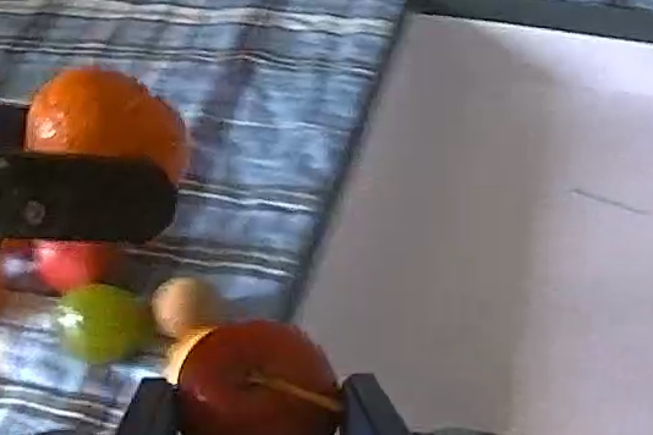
Question: If a person carried the small red apple to the green fruit at (x=104, y=321), would they be moving it farther from the camera or closer to the camera?
Answer: Farther.

Question: Would a person carrying the orange at (x=106, y=126) over to the small red apple have to move it toward the right or the left side of the photo?
Answer: Right.

Question: Would the robot find the green fruit at (x=104, y=321) too wide for its fingers, which open to 1.3 centimetres?
Answer: Yep.

Question: I'm trying to figure out the layout here. Is the green fruit at (x=104, y=321) on the left or the right of the small red apple in the photo?
Answer: Left.

Question: Which direction in the image, down or up, should the orange at (x=106, y=126) be moved toward the green fruit at (x=104, y=321)?
Answer: Down.

Question: Thinking about the orange at (x=106, y=126), would the small red apple need to go farther away from the camera or closer to the camera to end up in the same spot?
Answer: Farther.

Question: Which direction on screen, down or up, brings the small red apple to the orange at (x=106, y=126)?
Answer: Up.

